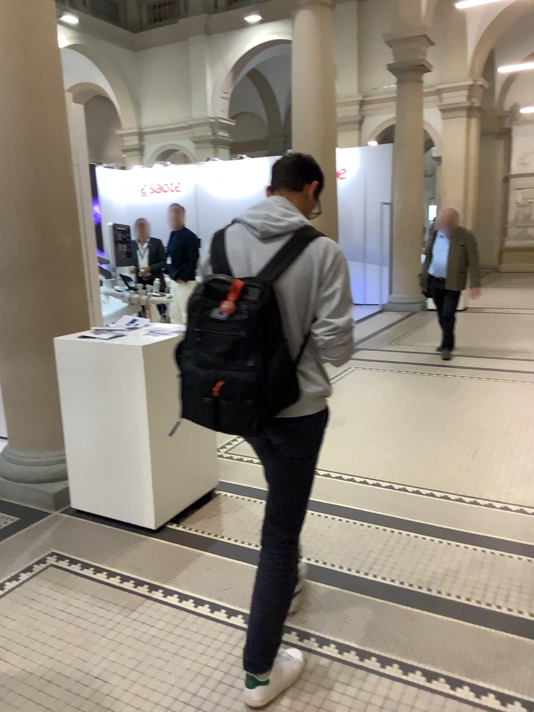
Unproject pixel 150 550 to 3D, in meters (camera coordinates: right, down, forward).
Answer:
(-0.57, 0.96, 2.88)

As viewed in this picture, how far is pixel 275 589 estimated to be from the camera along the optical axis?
1.89m

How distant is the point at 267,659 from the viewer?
6.29ft

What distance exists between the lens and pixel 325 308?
5.67ft

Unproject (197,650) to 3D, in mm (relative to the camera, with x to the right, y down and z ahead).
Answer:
(-261, 1096, 2184)

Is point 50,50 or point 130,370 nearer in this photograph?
point 130,370

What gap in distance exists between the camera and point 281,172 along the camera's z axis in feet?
6.34

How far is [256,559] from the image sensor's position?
8.55ft

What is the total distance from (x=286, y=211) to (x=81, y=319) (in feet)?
6.76

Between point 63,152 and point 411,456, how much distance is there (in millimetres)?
2859

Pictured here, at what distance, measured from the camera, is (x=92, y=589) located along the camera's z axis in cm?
259

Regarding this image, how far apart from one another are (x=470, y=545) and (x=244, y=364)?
5.97ft

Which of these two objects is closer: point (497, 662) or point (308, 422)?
point (308, 422)

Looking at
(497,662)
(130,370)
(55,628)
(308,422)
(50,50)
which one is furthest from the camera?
(50,50)

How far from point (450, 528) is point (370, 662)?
3.55 ft

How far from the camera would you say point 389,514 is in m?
3.17

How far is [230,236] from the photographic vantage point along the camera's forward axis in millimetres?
1804

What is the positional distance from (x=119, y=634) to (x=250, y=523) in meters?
1.02

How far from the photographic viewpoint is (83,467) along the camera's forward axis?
10.5 ft

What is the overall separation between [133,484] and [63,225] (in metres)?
1.51

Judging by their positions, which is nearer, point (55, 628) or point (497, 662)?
point (497, 662)

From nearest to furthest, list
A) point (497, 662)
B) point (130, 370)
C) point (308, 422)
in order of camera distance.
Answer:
point (308, 422) < point (497, 662) < point (130, 370)

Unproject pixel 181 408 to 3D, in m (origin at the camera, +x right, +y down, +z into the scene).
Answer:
(-0.26, 0.16, 1.73)
